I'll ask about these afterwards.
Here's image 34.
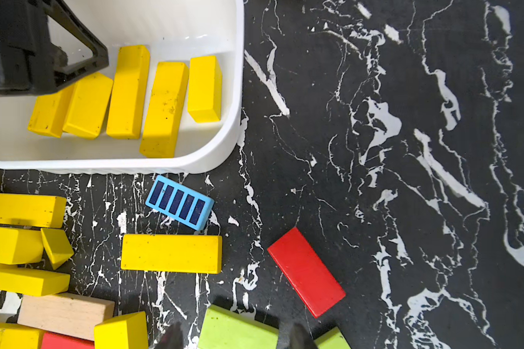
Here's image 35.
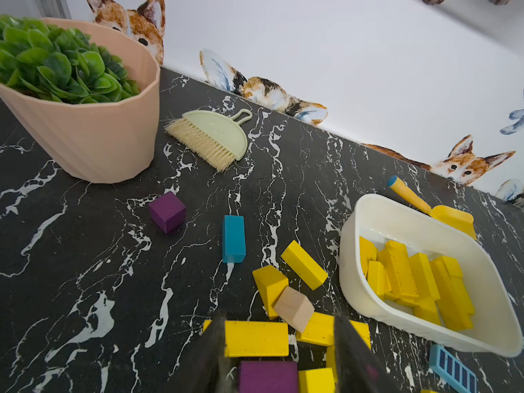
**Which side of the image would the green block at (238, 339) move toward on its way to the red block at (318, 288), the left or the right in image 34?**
right

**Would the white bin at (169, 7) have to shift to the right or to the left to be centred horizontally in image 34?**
right

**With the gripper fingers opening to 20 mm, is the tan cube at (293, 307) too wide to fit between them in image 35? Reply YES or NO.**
YES

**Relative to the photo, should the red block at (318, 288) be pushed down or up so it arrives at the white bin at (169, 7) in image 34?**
up

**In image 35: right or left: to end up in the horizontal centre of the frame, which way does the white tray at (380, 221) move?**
left

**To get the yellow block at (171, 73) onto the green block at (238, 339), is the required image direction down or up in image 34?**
down

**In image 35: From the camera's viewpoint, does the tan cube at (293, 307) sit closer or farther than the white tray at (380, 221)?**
closer

